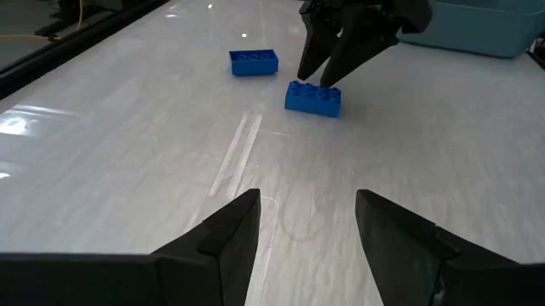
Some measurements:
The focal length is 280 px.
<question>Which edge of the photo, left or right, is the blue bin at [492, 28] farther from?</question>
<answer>left</answer>
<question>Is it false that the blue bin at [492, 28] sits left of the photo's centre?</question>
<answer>yes</answer>
